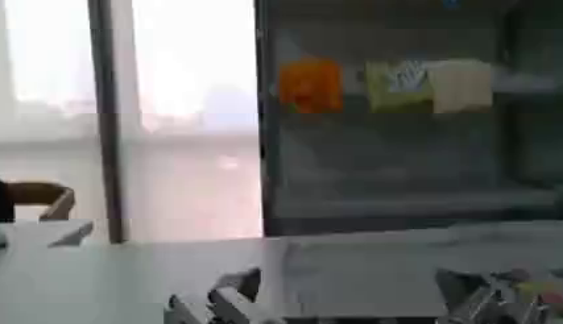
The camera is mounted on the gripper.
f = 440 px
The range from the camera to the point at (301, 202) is 1.3 m.
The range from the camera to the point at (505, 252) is 0.6 m.
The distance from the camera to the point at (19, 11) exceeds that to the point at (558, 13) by 0.6 m.
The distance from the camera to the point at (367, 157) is 1.6 m.
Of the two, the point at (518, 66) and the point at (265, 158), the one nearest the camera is the point at (265, 158).
